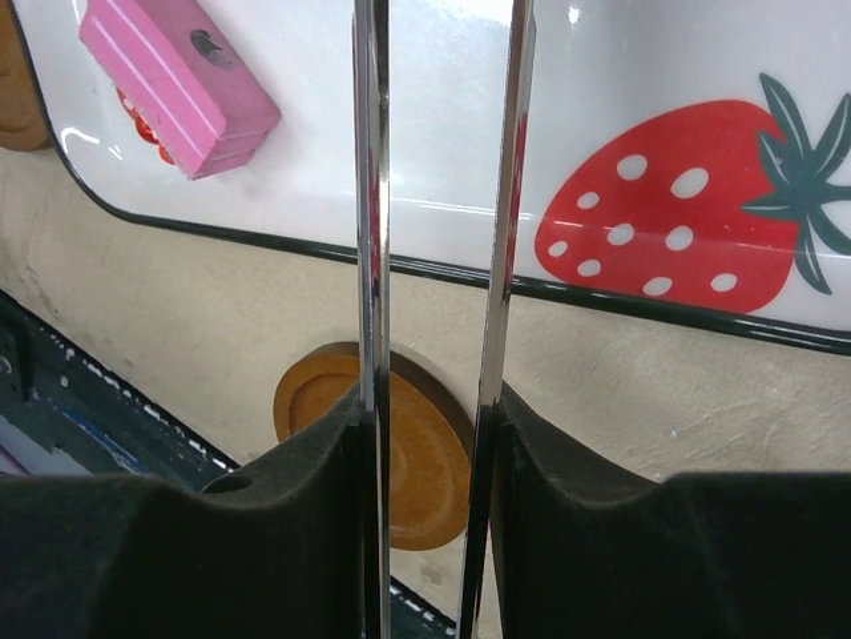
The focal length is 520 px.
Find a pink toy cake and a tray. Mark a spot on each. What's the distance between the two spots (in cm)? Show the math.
Pink toy cake: at (161, 49), depth ≈ 17.2 cm
Tray: at (654, 136), depth ≈ 14.6 cm
Gap in the image plane ≈ 15.8 cm
Depth gap = 17.2 - 14.6 = 2.6 cm
Straight-line distance = sqrt(gap in the image plane^2 + depth gap^2) = sqrt(15.8^2 + 2.6^2) = 16.0 cm
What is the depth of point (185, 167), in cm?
18.9
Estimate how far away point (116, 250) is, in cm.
28.1
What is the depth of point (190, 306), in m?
0.273
